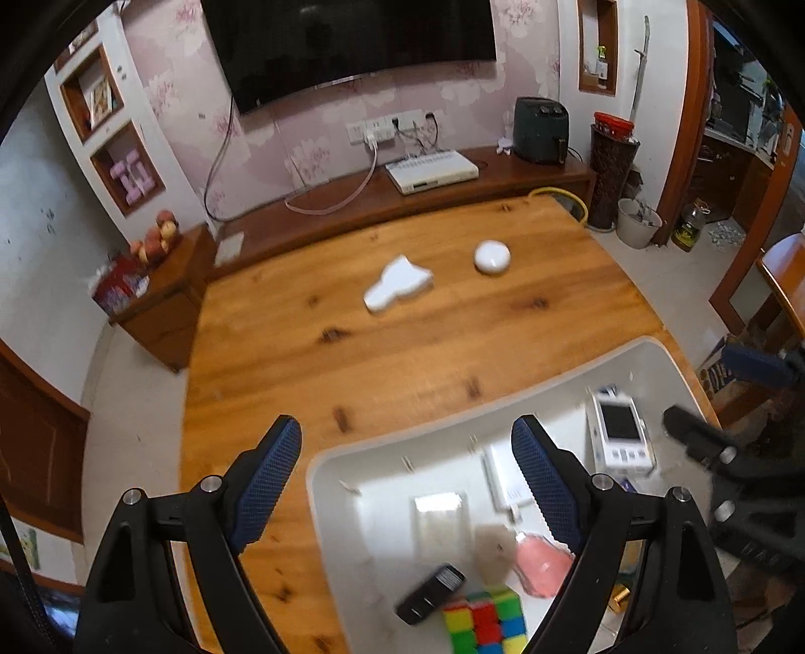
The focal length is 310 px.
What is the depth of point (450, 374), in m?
0.31
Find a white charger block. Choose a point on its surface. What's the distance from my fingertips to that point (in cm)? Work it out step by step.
Where the fingertips would meet: at (402, 417), depth ≈ 13.1 cm
White charger block: at (401, 280), depth ≈ 37.0 cm
Ahead = object depth - fingertip depth = 37.0 - 13.1 = 23.9 cm
Right of the fingertips ≈ -0.3 cm
Down from the fingertips ≈ -10.3 cm
Distance = sqrt(ahead^2 + right^2 + down^2) = sqrt(23.9^2 + (-0.3)^2 + (-10.3)^2) = 26.0 cm
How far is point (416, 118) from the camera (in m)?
1.08
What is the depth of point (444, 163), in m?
1.08
